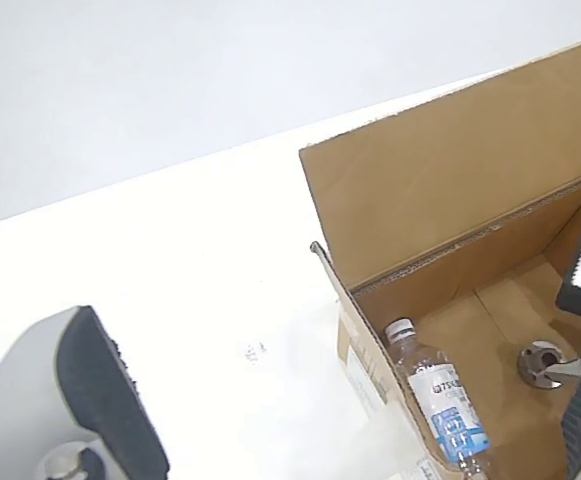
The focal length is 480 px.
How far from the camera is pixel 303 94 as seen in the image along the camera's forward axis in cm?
158.5

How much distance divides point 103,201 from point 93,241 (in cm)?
5.7

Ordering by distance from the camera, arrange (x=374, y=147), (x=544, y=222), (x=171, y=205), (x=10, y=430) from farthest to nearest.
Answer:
1. (x=171, y=205)
2. (x=544, y=222)
3. (x=374, y=147)
4. (x=10, y=430)

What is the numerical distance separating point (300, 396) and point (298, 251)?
0.587ft

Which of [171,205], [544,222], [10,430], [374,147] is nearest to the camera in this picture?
[10,430]

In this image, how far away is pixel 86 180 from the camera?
1.43 meters

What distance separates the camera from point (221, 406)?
1.646 feet

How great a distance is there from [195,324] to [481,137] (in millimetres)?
357

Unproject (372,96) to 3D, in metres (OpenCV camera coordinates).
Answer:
(0.262, -0.451, 1.578)

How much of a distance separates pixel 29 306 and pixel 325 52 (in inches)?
54.13

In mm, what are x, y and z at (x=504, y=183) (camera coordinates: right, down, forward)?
(189, -51, 414)

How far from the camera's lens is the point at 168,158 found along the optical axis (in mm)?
1461

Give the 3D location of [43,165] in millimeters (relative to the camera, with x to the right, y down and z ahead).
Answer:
(-685, -202, 1455)

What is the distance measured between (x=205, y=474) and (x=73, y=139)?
1.27m

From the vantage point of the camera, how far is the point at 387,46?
5.569ft

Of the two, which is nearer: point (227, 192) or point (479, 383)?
point (479, 383)

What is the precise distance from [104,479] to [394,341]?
0.44 m

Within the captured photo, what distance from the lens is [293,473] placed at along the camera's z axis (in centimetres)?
46.2

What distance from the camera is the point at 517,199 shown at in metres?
0.42

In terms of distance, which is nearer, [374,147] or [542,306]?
[374,147]

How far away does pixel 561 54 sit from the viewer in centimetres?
38.7

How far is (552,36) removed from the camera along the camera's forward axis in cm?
172.7

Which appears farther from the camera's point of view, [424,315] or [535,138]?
[424,315]
